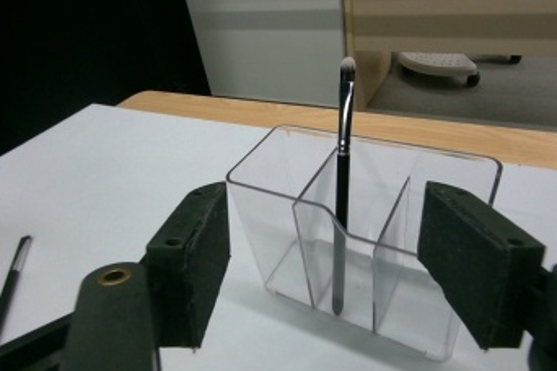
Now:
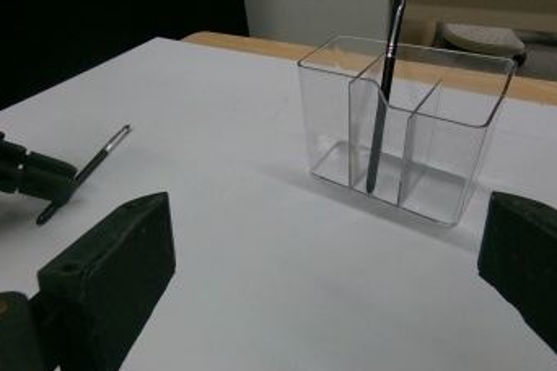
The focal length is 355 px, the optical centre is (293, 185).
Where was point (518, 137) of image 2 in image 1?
[502, 212]
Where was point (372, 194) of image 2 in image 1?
[340, 316]
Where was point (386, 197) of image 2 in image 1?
[359, 320]
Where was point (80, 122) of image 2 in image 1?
out of view
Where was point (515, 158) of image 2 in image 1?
hidden
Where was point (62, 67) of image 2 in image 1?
[1, 132]
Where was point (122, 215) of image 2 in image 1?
on the gripper
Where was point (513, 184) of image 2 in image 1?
hidden
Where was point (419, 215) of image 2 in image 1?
[402, 344]
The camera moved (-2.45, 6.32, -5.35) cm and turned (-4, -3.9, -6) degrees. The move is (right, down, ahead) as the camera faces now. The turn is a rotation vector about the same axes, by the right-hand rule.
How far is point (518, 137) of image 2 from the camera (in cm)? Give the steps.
Same point in image 1: (502, 212)
Lens distortion: small
With the camera's turn undone = (502, 212) rotated by (4, 3.9, 6) degrees = (532, 212)
Parallax in y = 212 − 137 = 75 px
Pixels from centre = 212 − 185 = 27 px
Depth = (focal length × move down − pixels from centre × move ahead) ÷ parallax = (355 × 6.32 − 27 × (-5.35)) ÷ 75 = (2243.6 − (-144.45)) ÷ 75 = 2388.05 ÷ 75 = 31.8 cm
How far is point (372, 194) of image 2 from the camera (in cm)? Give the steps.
Same point in image 1: (340, 316)
Lens distortion: small
With the camera's turn undone = (340, 316) rotated by (4, 3.9, 6) degrees = (351, 295)
Parallax in y = 295 − 194 = 101 px
Pixels from centre = 295 − 185 = 110 px
Depth = (focal length × move down − pixels from centre × move ahead) ÷ parallax = (355 × 6.32 − 110 × (-5.35)) ÷ 101 = (2243.6 − (-588.5)) ÷ 101 = 2832.1 ÷ 101 = 28.0 cm
